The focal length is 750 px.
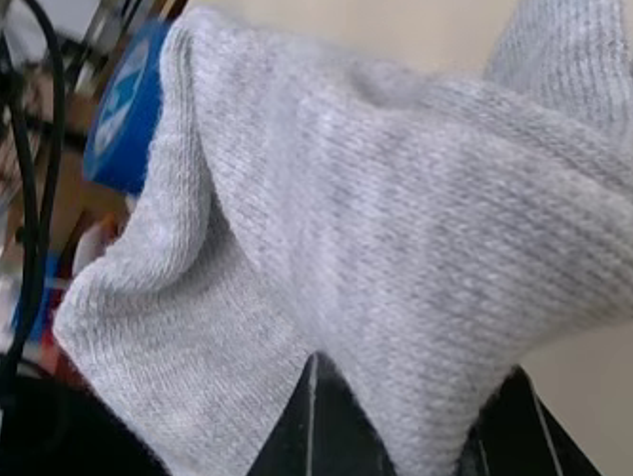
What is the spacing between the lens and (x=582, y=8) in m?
0.09

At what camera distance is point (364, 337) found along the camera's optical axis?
6.5 cm

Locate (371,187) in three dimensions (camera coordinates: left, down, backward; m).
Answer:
(-0.005, -0.004, -0.065)

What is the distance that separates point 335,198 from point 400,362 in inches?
0.64

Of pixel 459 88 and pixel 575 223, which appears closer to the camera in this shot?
pixel 575 223

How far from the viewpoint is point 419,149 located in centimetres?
6.3

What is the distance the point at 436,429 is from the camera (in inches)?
2.45

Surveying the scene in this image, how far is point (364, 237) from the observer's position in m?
0.07

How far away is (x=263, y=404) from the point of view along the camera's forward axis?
10.9cm

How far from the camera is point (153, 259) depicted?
11.6 cm

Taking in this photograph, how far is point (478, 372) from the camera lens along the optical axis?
0.203ft

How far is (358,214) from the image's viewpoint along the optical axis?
6.6 cm

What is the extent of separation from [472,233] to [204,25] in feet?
0.20

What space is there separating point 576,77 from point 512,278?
0.107 ft

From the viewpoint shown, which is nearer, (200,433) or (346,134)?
(346,134)

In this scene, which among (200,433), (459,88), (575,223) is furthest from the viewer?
(200,433)

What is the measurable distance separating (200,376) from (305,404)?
5.2 cm

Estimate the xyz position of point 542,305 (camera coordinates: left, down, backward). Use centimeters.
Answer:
(-1.9, 0.6, -6.1)

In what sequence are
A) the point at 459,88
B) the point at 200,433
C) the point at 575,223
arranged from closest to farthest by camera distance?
the point at 575,223
the point at 459,88
the point at 200,433

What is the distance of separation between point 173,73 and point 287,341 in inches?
1.71

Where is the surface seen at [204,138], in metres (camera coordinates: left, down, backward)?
(0.015, -0.014, -0.104)
